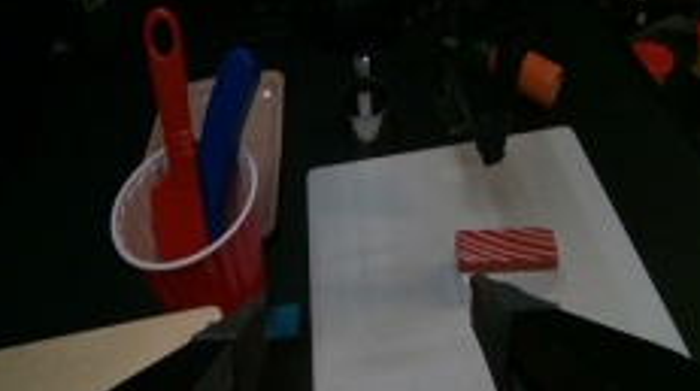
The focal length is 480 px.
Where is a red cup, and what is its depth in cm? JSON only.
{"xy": [219, 280], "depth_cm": 31.7}
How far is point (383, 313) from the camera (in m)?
0.394
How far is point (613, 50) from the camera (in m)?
0.555
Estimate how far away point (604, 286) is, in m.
0.387
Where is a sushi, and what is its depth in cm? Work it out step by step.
Position in the image: (519, 253)
Edge pixels: (455, 252), (555, 248)
Span in the image = sqrt((555 - 455)^2 + (252 - 248)^2) = 100 px
Real span: about 7.5 cm
Distance from the camera = focal length * real span / span in the image = 480 * 7.5 / 100 = 36.0 cm
